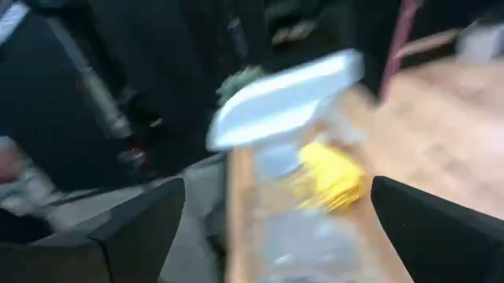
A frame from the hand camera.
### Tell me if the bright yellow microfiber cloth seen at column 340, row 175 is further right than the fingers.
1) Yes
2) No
1)

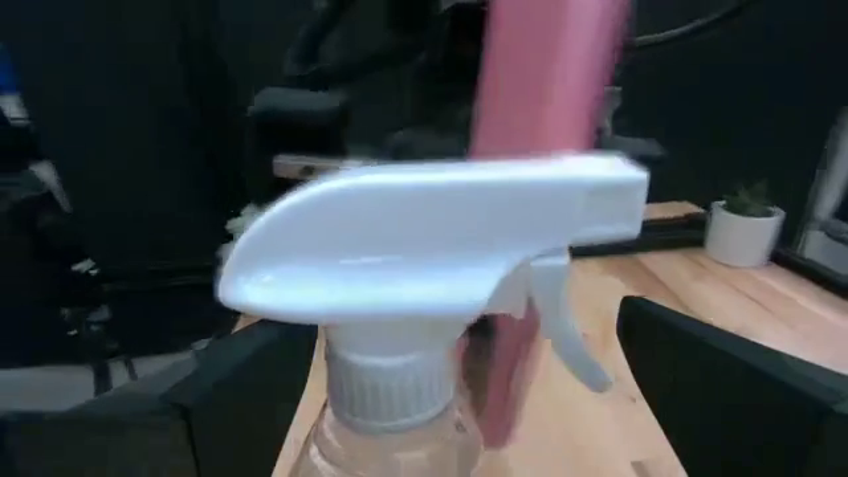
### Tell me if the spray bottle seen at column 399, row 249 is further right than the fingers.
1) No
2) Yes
1)

